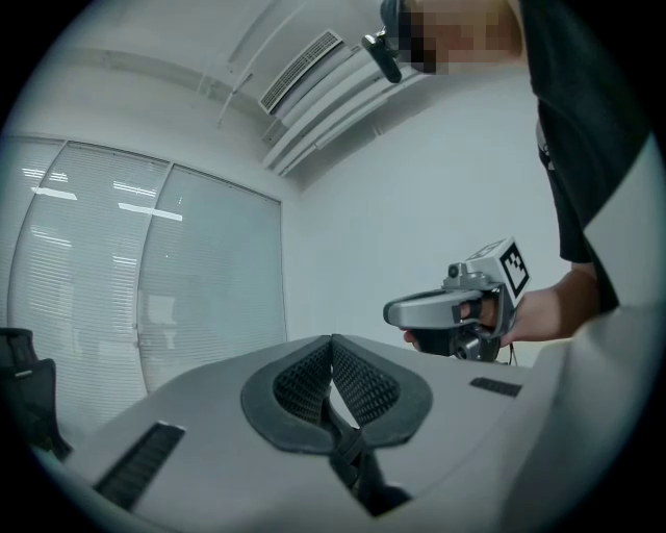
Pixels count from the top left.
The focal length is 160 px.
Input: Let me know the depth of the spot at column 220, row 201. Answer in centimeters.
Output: 109.0 cm
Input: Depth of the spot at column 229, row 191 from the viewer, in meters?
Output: 1.162 m
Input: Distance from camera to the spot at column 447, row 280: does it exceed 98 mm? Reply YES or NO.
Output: YES
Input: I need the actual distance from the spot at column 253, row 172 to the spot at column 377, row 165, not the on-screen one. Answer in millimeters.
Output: 1214 mm
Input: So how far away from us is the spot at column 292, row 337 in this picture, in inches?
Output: 53.7 in
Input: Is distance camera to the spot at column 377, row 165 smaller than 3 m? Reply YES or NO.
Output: YES
